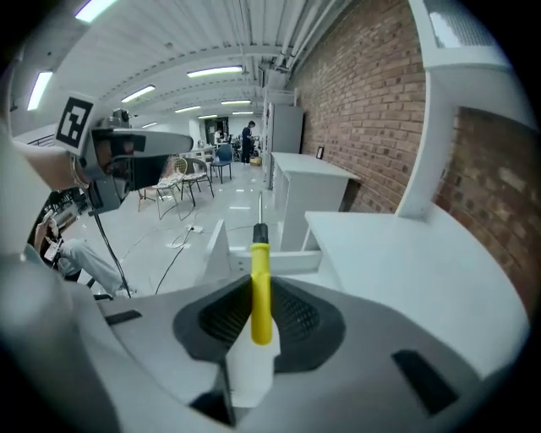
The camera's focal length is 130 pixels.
Query: Locate a screwdriver and estimate the distance from the camera (feet).
Result: (260,291), 0.3ft
